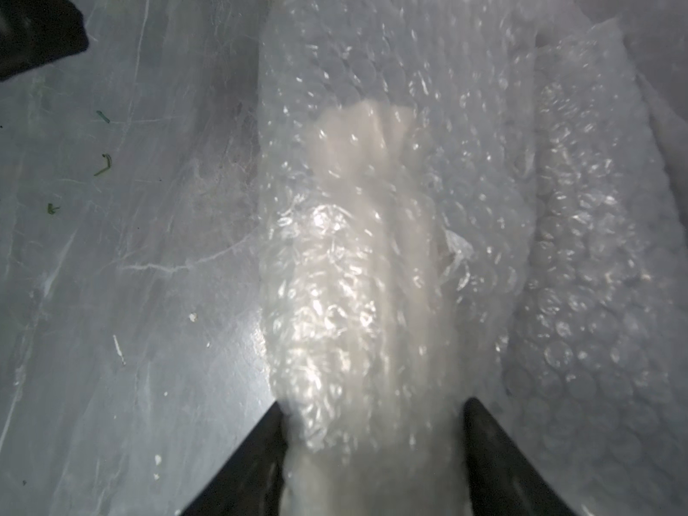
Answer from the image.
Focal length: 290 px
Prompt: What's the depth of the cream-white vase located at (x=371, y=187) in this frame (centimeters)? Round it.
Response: 8

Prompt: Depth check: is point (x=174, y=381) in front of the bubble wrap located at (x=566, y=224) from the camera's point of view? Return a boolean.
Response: false

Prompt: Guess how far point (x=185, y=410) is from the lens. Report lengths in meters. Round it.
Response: 0.16

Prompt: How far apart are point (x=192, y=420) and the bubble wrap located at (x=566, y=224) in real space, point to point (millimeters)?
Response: 199

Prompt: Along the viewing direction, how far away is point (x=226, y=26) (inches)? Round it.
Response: 7

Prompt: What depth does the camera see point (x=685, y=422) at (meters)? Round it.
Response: 0.10

